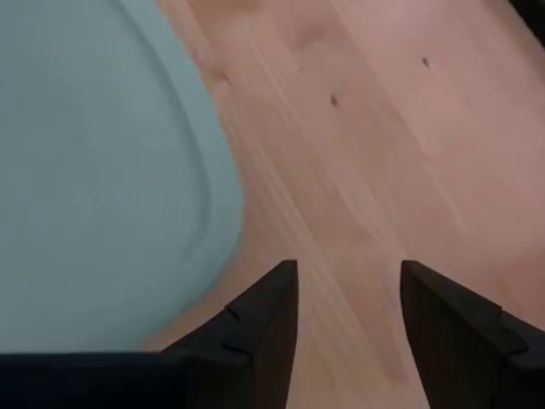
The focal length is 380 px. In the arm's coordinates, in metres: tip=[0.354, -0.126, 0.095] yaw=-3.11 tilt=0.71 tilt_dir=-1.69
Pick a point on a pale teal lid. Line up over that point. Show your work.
Pale teal lid: at (91, 197)
Spot straight below the gripper: (310, 305)
Offset right in the picture ≈ -0.115 m
Offset up in the picture ≈ 0.052 m
Picture right, in the arm's axes = (cos(yaw), sin(yaw)) = (cos(-3.11), sin(-3.11)) = (-1.000, -0.032)
Picture up, in the arm's axes = (-sin(yaw), cos(yaw)) = (0.032, -1.000)
Move = offset right · picture right + offset up · picture up = -0.115 · (-1.000, -0.032) + 0.052 · (0.032, -1.000) = (0.117, -0.048) m
New position = tip + move = (0.354, -0.126) + (0.117, -0.048) = (0.471, -0.174) m
Distance to move = √(0.117² + (-0.048)²) = 0.126 m
Lined up before the move (within 0.02 m)? 0.126 ≥ 0.02, so no
